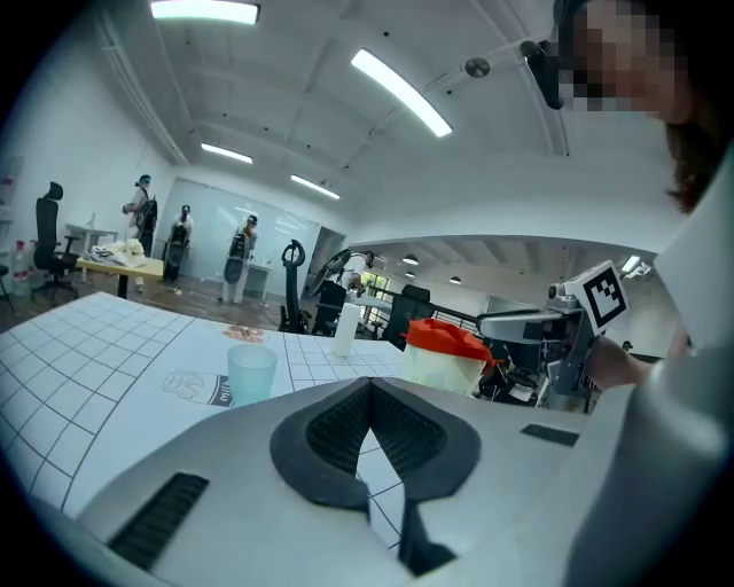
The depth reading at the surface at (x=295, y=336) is 0.6 m.
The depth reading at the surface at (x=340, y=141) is 3.0 m.
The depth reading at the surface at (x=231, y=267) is 3.0 m.
